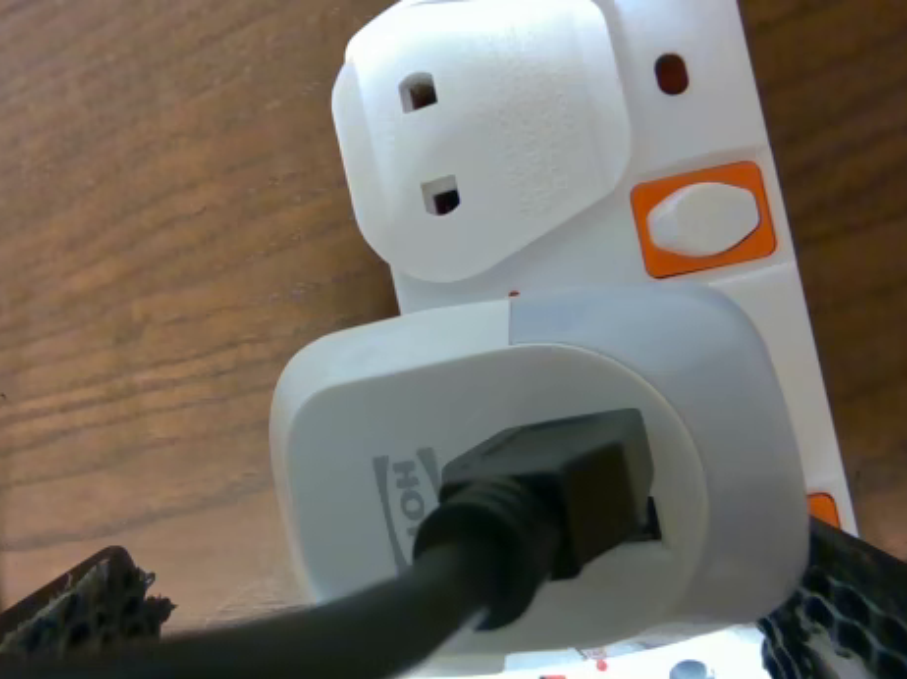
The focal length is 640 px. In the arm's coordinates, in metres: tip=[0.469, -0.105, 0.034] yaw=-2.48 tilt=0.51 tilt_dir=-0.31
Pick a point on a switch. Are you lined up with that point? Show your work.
Switch: pixel (701, 216)
Where the gripper would land: (483, 507)
Gap right in the image ≈ 0.040 m
Gap up in the image ≈ 0.056 m
Image right, in the arm's axes = (cos(yaw), sin(yaw)) = (cos(-2.48), sin(-2.48)) = (-0.789, -0.614)
Image up, in the arm's axes = (-sin(yaw), cos(yaw)) = (0.614, -0.789)
Move = gap right · image right + gap up · image up = 0.040 · (-0.789, -0.614) + 0.056 · (0.614, -0.789) = (0.003, -0.069) m
Target = tip + move = (0.469, -0.105) + (0.003, -0.069) = (0.472, -0.174) m
Distance to move = √(0.003² + (-0.069)²) = 0.069 m
Lined up (within 0.02 m)? 0.069 ≥ 0.02, so no
